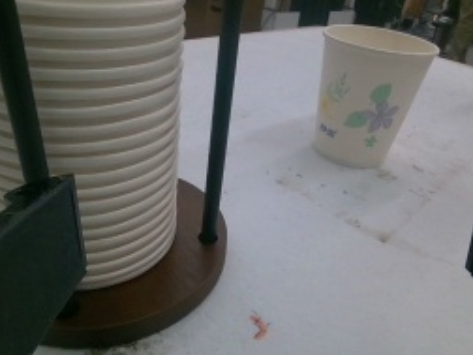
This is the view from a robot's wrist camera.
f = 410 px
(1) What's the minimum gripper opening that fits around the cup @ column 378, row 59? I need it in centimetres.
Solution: 5.8 cm
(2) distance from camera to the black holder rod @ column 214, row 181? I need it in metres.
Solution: 0.162 m
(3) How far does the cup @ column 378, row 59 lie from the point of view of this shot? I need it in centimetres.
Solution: 23.3 cm
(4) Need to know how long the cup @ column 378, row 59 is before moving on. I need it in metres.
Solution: 0.098 m
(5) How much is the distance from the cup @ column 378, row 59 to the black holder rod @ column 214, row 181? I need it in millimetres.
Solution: 134 mm
